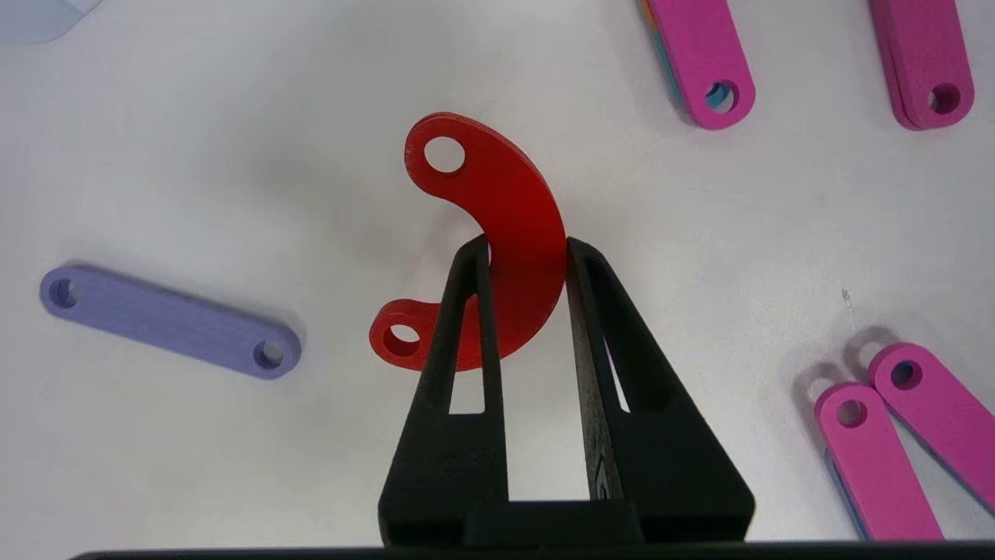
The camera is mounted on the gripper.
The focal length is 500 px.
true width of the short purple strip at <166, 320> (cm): 2
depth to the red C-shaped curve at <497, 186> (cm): 12
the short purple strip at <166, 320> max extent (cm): 9
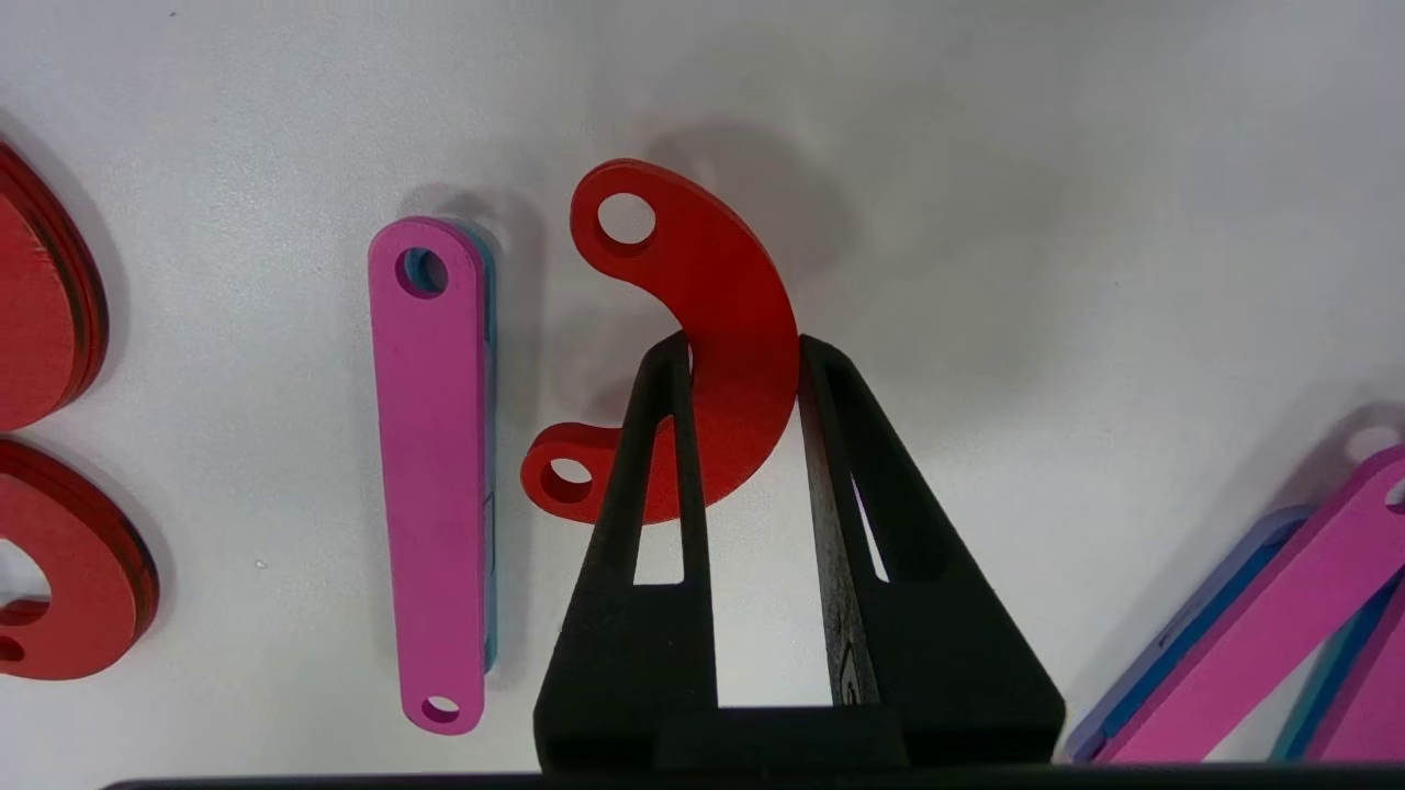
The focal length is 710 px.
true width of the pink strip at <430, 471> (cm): 2
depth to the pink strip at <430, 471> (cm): 14
